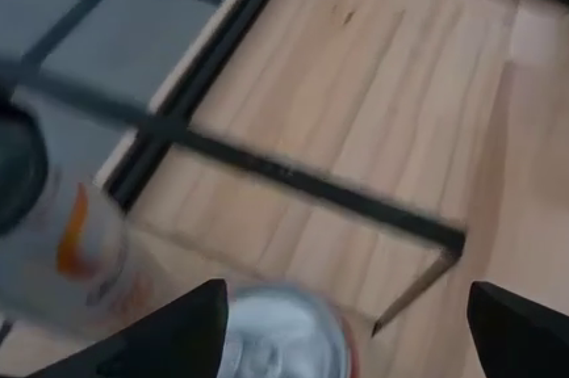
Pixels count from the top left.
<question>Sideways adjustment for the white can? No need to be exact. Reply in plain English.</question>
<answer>For the fingers to line up with the white can, the hand should shift 90 millimetres left.</answer>
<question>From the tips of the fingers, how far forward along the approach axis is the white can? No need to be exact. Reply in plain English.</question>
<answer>The fingertips would draw even with the white can after a forward move of 6 millimetres.</answer>
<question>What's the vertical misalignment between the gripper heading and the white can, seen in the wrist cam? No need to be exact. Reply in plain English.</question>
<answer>The up/down move of the end effector in its own frame that lines it up with the white can is 14 millimetres up.</answer>
